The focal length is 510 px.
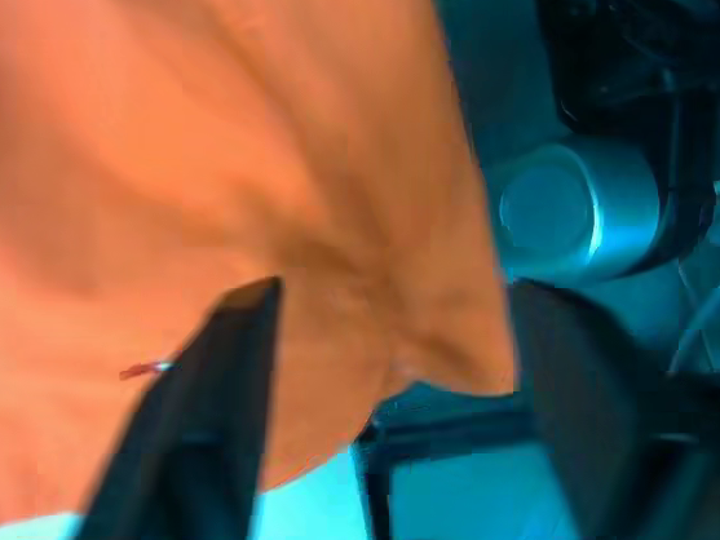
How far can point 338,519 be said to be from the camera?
5.91 inches

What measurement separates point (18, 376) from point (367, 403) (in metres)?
0.098

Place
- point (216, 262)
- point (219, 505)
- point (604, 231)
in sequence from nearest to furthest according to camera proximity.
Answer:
point (219, 505) → point (216, 262) → point (604, 231)

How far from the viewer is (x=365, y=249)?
0.139 meters

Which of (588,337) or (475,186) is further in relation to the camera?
(475,186)

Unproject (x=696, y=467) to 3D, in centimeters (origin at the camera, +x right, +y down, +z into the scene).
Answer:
(4.5, 2.6, 6.8)

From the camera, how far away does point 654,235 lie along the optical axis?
288 mm

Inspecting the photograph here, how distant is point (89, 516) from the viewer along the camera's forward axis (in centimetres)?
6.1

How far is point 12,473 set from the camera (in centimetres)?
14.3

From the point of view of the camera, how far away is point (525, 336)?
106mm

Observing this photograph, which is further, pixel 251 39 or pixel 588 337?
pixel 251 39

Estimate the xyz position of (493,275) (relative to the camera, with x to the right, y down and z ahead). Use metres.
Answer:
(0.038, 0.002, 0.145)

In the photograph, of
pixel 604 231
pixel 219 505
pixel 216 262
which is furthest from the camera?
pixel 604 231

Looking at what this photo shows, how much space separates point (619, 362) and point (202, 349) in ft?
0.202

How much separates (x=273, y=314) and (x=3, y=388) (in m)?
0.097

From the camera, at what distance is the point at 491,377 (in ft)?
0.470

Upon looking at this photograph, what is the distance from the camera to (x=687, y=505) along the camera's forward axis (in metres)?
0.070

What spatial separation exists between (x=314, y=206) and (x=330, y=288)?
0.022m

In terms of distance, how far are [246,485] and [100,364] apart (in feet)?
0.267

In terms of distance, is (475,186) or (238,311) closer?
(238,311)

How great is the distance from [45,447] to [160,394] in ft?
0.330

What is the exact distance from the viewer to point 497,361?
143 millimetres

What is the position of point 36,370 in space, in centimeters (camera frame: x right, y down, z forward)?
(-9.0, 2.8, 13.7)
